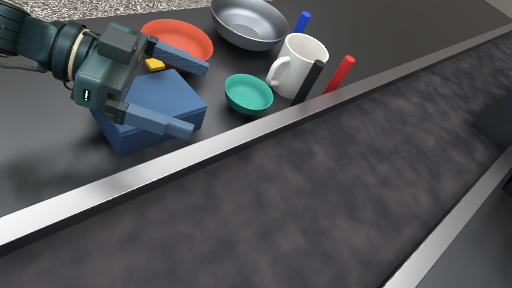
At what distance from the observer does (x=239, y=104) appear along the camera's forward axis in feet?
1.928

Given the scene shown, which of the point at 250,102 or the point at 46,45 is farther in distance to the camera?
the point at 250,102

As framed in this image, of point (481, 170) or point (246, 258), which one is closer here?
point (246, 258)

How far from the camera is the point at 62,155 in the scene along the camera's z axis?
0.464m

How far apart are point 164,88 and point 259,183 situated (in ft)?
0.679

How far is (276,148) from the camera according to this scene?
0.552 metres

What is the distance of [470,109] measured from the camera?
85.4 centimetres

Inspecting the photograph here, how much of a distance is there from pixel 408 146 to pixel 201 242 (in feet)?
1.512

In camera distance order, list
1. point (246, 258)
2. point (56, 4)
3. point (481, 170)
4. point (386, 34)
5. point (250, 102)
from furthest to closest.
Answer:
point (56, 4), point (386, 34), point (481, 170), point (250, 102), point (246, 258)

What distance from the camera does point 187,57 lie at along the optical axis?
46.3 centimetres

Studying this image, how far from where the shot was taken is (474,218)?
0.655 m

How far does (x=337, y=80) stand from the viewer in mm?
667

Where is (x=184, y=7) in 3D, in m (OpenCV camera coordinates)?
(-0.489, -0.933, 2.348)

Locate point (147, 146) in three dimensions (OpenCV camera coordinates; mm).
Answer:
(-161, 4, 510)

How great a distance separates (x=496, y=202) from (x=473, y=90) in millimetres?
357

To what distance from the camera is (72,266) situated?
13.87 inches

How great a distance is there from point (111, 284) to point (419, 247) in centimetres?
40.2

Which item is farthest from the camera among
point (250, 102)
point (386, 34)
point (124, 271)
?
point (386, 34)

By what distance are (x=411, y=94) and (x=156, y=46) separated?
1.999ft

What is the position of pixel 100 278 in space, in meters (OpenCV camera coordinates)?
(-0.160, 0.139, 0.354)

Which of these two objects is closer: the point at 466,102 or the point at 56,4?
the point at 466,102

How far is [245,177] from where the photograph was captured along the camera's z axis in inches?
19.51

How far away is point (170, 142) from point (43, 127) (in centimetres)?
17.4
